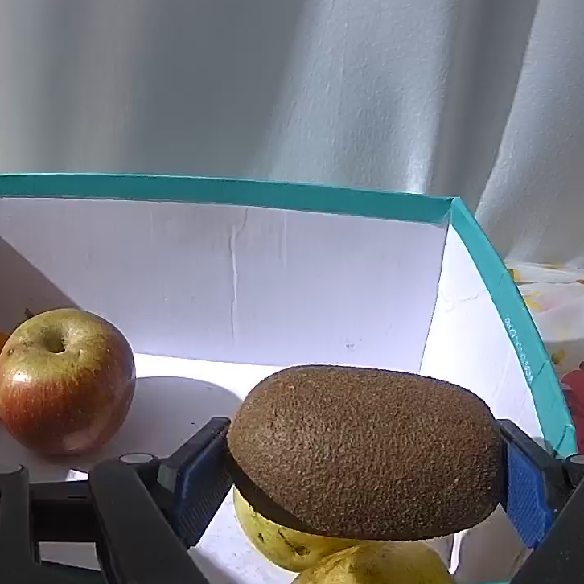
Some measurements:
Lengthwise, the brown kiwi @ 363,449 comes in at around 5.6 centimetres.
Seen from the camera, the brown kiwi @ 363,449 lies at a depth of 11.3 centimetres.
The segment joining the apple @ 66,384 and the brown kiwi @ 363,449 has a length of 16.4 centimetres.
